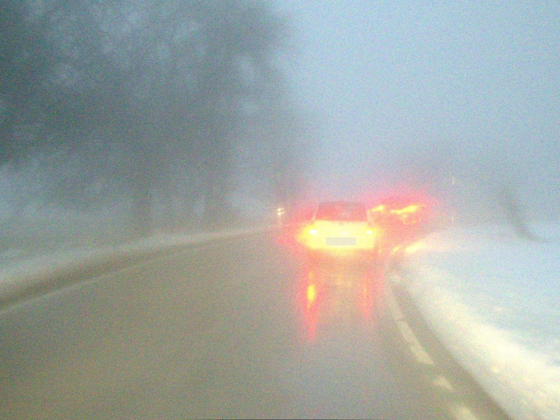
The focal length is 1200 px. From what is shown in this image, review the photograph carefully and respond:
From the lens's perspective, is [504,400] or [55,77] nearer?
[504,400]

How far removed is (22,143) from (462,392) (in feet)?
52.8

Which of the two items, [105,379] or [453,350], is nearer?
[105,379]

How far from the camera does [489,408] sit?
28.0ft

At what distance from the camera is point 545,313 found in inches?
601

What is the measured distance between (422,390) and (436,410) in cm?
87

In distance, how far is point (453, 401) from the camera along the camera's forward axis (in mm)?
8892

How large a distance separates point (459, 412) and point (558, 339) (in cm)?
380

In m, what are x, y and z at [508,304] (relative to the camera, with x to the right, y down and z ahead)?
(3.05, 1.25, 16.00)

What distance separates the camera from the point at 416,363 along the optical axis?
423 inches

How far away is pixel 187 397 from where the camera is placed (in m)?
8.65

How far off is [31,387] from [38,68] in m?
13.6

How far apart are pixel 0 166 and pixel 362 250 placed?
11368mm

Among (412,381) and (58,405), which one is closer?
(58,405)

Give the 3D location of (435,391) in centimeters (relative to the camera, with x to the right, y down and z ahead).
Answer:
(120, 139, 925)

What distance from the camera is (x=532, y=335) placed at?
476 inches

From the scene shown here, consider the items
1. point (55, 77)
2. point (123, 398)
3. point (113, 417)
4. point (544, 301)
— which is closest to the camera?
point (113, 417)

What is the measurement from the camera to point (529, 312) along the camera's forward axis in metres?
15.1

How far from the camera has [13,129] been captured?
823 inches

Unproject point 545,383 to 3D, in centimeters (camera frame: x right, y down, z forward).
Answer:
(211, 137, 954)

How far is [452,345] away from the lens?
12.5m

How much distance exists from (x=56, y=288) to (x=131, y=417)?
34.1 ft

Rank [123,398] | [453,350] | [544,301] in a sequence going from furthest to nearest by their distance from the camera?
[544,301] → [453,350] → [123,398]
